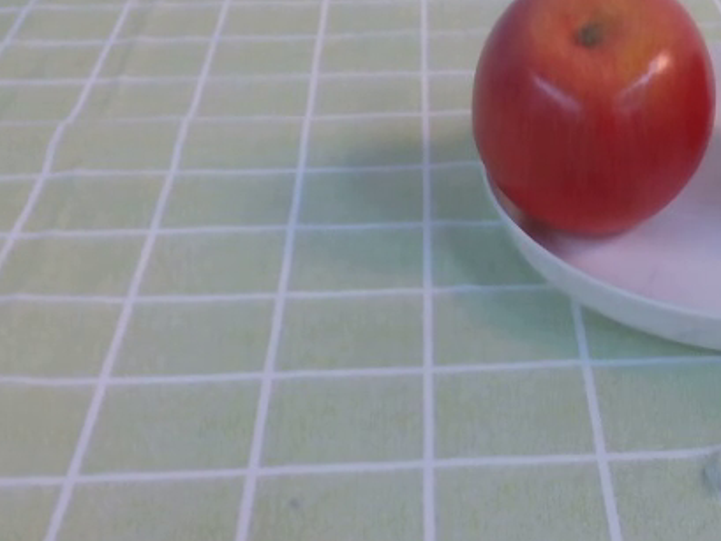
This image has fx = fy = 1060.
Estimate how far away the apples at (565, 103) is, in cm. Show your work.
Physical size ≈ 7.7 cm
Edges: (473, 103), (714, 103)
Size in pixels = 714 − 473 = 241 px
Depth = focal length × physical size ÷ size in pixels = 1060 × 7.7 ÷ 241 = 33.9 cm
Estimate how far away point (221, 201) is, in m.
0.393
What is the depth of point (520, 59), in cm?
32.3
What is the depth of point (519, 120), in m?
0.328
